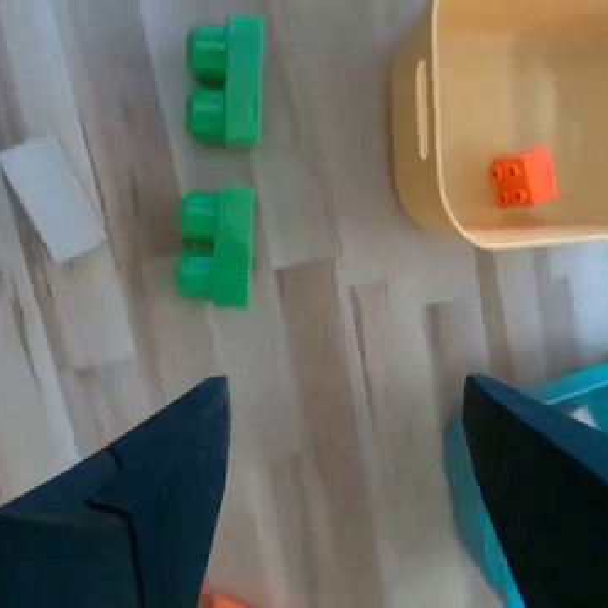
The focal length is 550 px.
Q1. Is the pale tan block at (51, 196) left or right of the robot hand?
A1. Left, I think.

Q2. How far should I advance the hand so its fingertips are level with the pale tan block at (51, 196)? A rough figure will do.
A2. About 19 cm along the axis.

